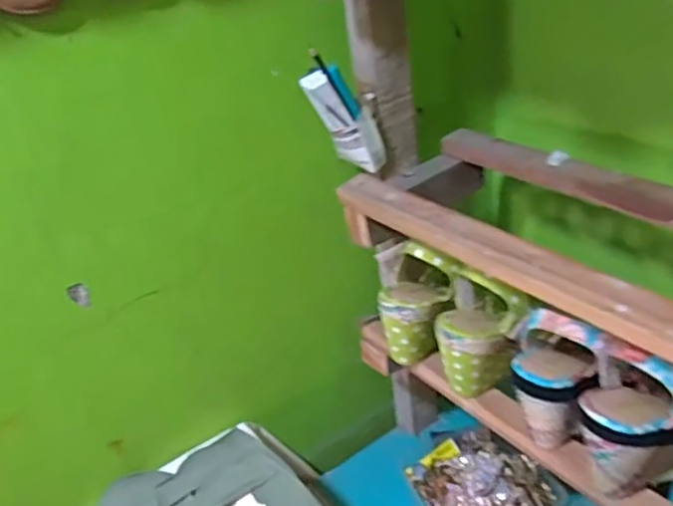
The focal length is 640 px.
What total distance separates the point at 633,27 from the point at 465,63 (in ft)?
0.69

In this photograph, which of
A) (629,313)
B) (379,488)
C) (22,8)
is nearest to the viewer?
(629,313)

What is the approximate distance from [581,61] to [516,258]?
15.23 inches

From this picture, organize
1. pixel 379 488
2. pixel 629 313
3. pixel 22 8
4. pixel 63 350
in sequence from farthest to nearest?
pixel 379 488
pixel 63 350
pixel 22 8
pixel 629 313

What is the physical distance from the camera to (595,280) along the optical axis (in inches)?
19.72

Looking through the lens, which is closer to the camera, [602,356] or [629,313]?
[629,313]

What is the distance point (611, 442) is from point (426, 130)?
494 mm

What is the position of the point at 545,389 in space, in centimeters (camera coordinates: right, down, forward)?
(18.2, 11.9, 55.9)

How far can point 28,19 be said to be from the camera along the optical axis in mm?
545

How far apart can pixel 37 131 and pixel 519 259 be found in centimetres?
45.2

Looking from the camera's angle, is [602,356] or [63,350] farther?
[63,350]

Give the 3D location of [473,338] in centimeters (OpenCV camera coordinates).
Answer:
(13.4, 8.3, 62.8)

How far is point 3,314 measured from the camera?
2.063 feet

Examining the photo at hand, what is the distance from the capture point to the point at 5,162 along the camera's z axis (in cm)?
58.8

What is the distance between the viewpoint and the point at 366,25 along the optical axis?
0.68m

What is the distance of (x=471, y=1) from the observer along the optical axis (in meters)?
0.82

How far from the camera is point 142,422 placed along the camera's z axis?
76.4cm

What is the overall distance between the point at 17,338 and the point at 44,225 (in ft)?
0.39

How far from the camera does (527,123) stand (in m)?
0.91

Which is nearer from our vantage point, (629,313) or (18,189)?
(629,313)

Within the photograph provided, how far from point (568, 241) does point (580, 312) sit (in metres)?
0.45

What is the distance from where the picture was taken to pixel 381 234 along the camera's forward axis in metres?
0.72

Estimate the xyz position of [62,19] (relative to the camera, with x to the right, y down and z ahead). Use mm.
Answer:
(-240, -205, 563)
